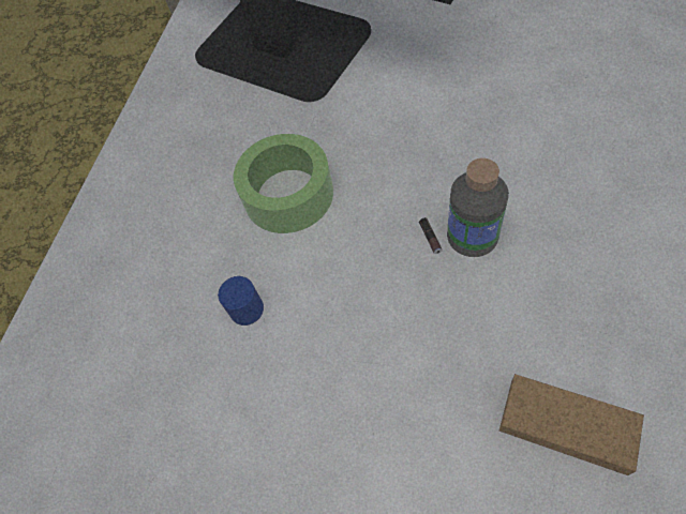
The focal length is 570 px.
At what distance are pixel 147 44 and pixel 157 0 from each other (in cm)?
26.5

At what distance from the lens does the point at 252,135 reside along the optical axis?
745 millimetres

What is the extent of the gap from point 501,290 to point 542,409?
0.134 metres

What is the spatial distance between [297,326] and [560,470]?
0.935 ft

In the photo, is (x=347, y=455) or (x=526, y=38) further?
(x=526, y=38)

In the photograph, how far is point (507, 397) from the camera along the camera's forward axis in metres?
0.535

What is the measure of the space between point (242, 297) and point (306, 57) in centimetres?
38.7

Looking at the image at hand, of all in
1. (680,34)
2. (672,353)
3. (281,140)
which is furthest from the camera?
(680,34)

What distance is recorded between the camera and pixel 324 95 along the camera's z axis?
2.494 ft

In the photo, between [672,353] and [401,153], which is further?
[401,153]

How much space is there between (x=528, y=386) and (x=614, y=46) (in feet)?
1.620

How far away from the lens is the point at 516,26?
78.9cm

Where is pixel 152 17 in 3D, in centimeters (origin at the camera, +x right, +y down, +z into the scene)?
(-76.4, -96.2, 228.3)

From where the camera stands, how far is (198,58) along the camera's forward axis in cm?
81.7

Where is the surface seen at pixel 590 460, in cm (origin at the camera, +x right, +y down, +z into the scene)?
(21.7, 17.9, 49.9)

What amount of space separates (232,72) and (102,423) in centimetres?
48.8

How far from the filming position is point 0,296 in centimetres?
170.3

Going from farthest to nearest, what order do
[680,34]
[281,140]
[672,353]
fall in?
[680,34]
[281,140]
[672,353]

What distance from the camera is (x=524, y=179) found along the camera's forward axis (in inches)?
26.05

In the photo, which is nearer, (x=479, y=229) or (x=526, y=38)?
(x=479, y=229)

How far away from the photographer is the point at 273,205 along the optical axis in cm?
62.5

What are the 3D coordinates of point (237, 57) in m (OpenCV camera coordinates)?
(-0.150, -0.284, 0.808)

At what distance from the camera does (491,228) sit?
22.55 inches
